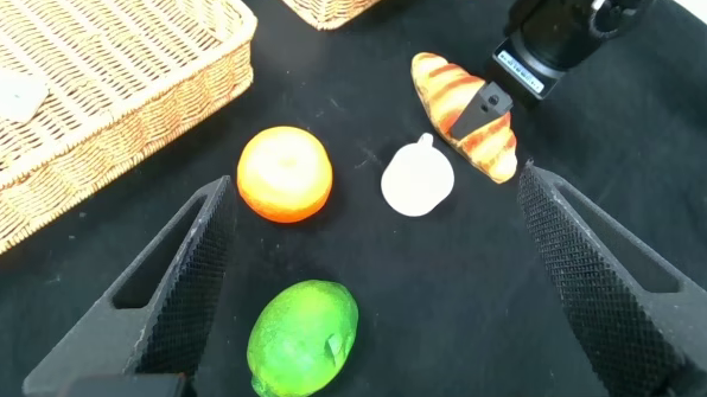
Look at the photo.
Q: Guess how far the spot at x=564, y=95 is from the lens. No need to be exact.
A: 18 in
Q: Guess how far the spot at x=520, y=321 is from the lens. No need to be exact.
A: 13 in
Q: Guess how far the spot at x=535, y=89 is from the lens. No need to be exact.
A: 11 in
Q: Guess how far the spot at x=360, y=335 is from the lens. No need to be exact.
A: 11 in
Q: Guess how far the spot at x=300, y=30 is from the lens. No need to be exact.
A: 16 in
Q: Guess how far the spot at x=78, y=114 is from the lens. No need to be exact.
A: 12 in
